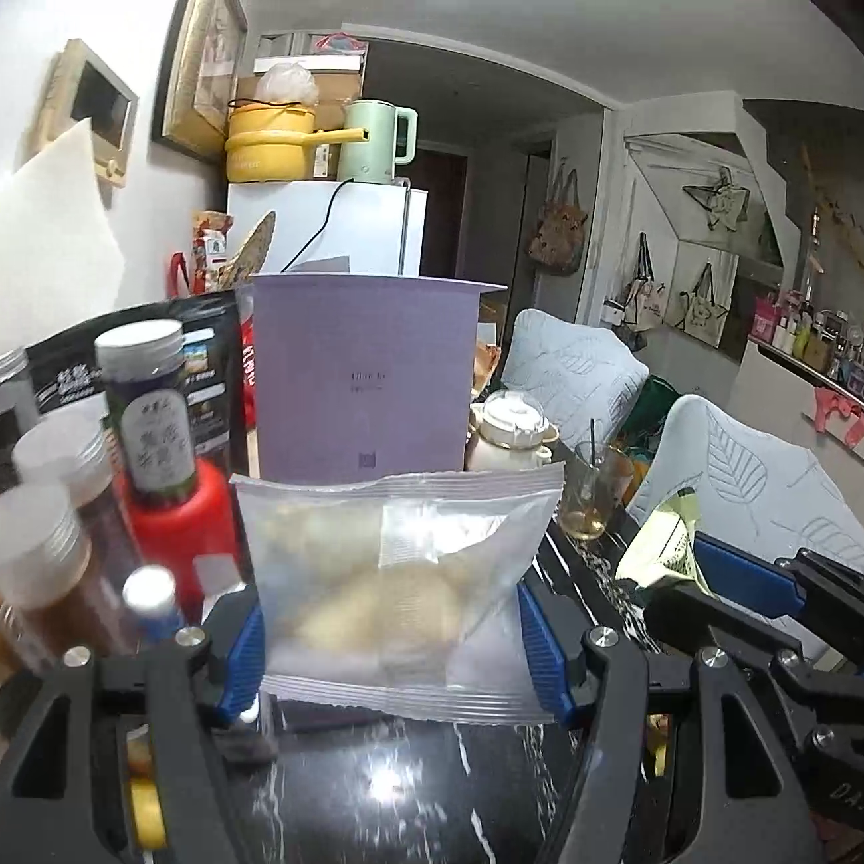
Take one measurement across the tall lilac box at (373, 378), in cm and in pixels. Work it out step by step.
Real size ≈ 21.6 cm
Opposite edges: (256, 378), (471, 378)
Apparent size = 471 − 256 = 215 px
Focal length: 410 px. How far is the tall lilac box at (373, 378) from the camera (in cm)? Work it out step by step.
Depth = focal length × real size ÷ apparent size = 410 × 21.6 ÷ 215 = 41.2 cm
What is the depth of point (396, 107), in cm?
79.0
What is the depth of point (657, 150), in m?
1.360
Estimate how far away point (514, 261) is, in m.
2.887
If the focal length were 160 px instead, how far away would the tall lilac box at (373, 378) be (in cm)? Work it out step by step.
Depth = focal length × real size ÷ apparent size = 160 × 21.6 ÷ 215 = 16.1 cm
